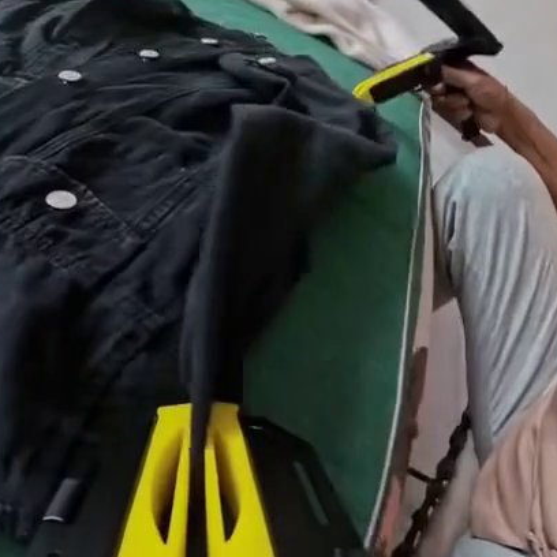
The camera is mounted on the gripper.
Is it more than 400 mm from the camera to the point at 275,399? Answer yes or no.
=> No
Can you tell me whether the point at 452,270 or the point at 411,363 is closer to the camera?
=> The point at 411,363
Which has the larger depth value, the point at 153,127 or the point at 496,306?
=> The point at 496,306
